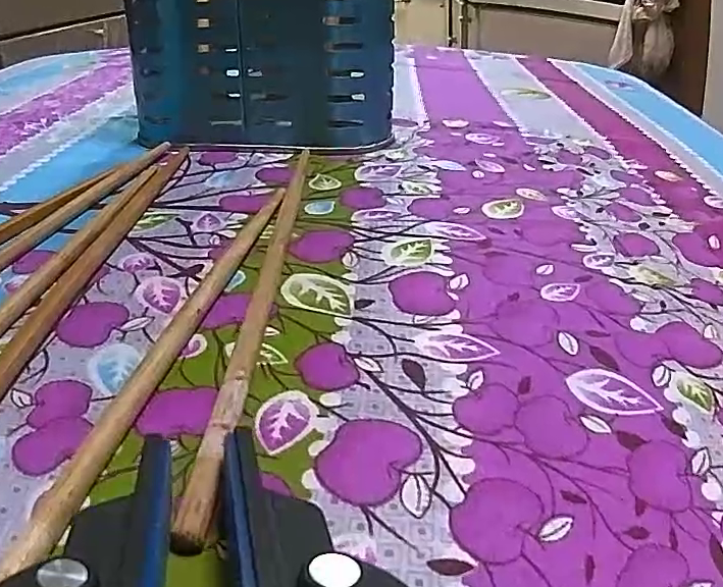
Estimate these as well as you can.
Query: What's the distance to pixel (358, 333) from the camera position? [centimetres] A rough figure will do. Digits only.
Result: 18
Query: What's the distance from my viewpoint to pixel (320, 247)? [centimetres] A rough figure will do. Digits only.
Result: 23
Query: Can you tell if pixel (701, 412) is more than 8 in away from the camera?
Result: No
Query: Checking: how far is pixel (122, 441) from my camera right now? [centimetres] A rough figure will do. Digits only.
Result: 13
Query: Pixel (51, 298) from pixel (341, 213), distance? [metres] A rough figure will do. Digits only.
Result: 0.12
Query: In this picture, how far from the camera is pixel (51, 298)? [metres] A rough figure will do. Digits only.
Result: 0.18
